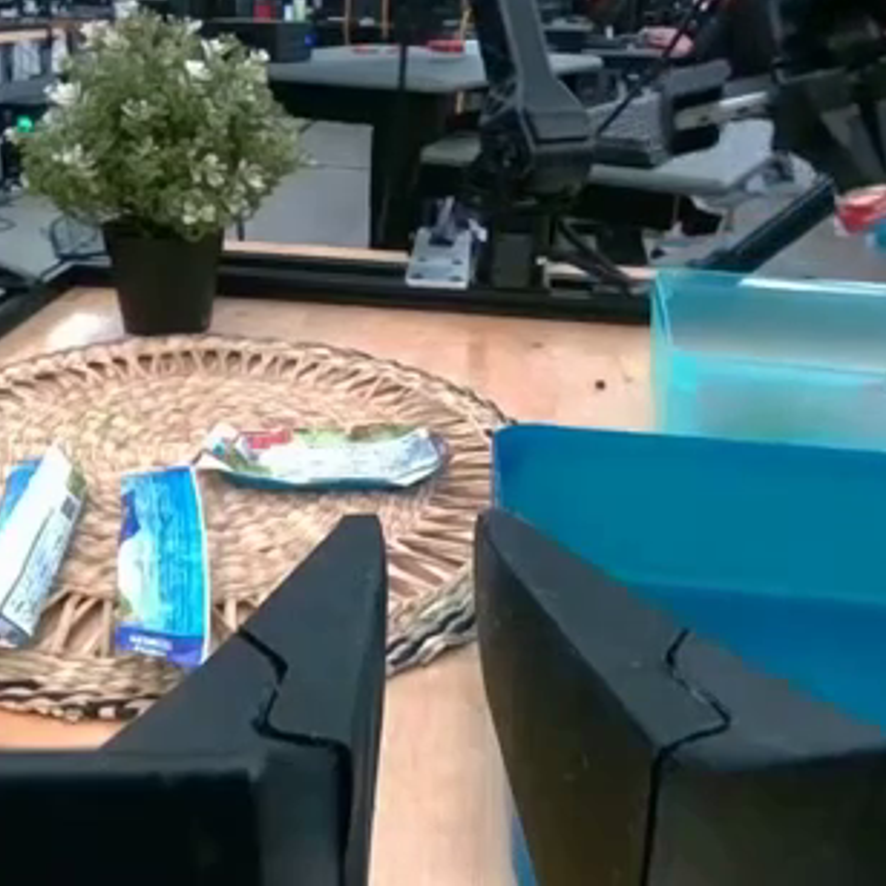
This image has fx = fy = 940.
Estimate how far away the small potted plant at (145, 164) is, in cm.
59.5
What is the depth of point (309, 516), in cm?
44.5
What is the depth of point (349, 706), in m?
0.064
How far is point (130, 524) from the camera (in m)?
0.388
